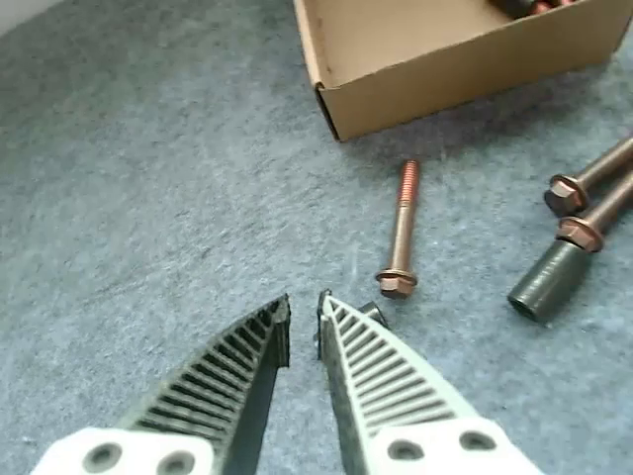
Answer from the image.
Q1. distance camera the dark sleeve at pixel x=543, y=281
A. 19 centimeters B. 36 centimeters
A1. A

Q2. Is the point at x=120, y=53 or the point at x=471, y=181 the nearer one?
A. the point at x=120, y=53 B. the point at x=471, y=181
A2. B

Q3. Is the camera more than 12 centimeters away from the loose copper bolt at pixel x=400, y=229?
A. No B. Yes
A3. B

